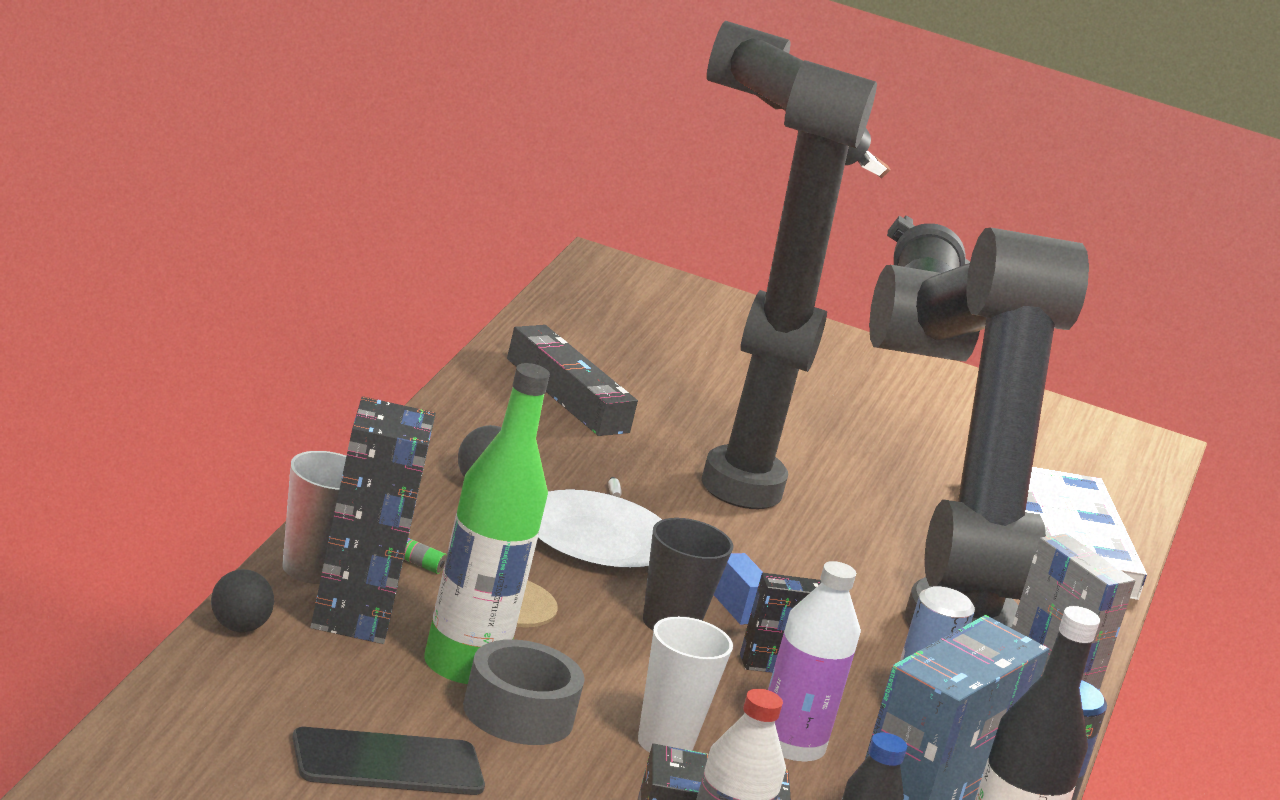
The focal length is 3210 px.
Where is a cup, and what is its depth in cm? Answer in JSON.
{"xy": [681, 681], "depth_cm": 282.8}
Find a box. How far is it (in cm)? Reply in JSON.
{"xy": [372, 519], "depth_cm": 288.8}
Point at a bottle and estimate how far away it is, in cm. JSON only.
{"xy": [492, 536], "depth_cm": 284.7}
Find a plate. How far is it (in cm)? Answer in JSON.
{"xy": [598, 528], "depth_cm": 324.2}
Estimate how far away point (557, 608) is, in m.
3.07
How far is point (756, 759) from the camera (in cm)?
259.9
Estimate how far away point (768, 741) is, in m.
2.60
